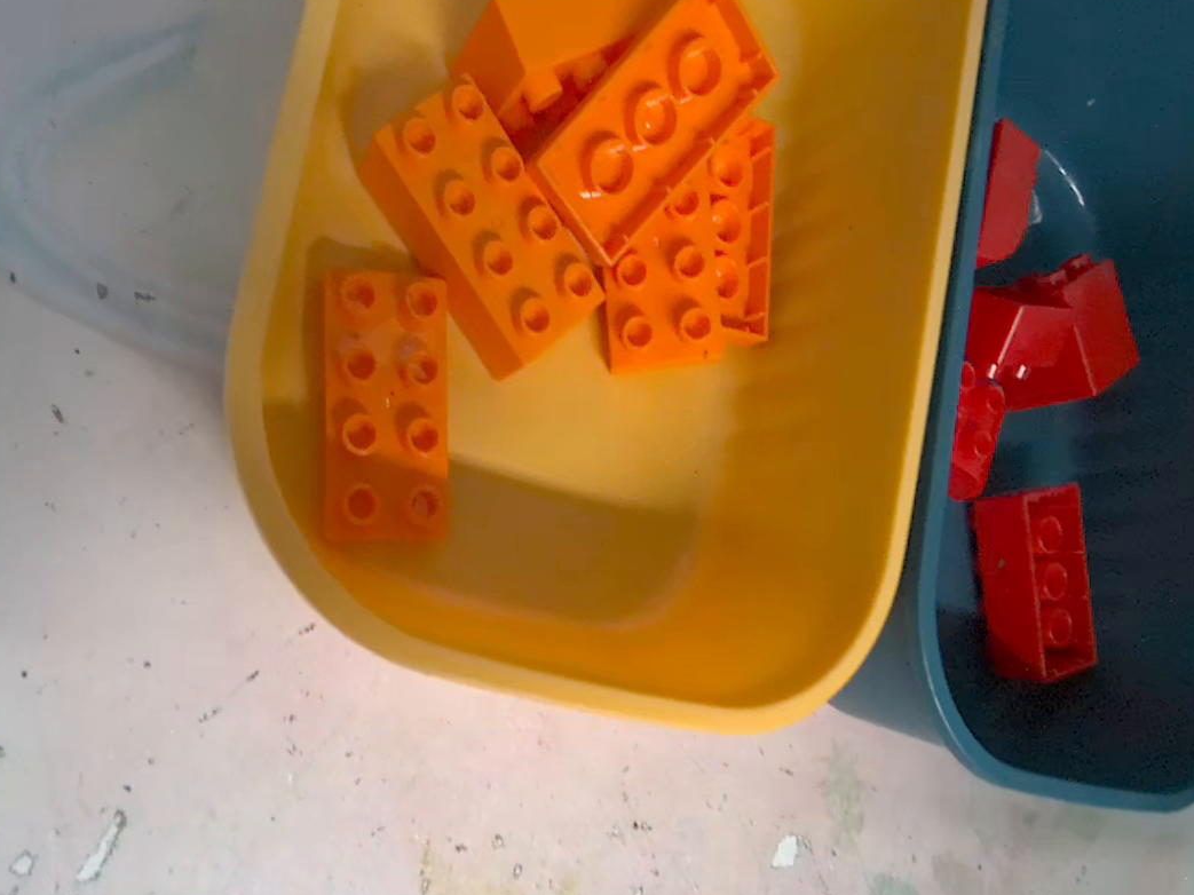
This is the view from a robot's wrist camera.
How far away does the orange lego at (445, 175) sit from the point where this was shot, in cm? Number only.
19.3
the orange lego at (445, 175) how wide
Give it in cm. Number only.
3.5
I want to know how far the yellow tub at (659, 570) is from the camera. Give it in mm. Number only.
239
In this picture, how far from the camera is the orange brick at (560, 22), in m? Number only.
0.193
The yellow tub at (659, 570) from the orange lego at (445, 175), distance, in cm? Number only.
12.2
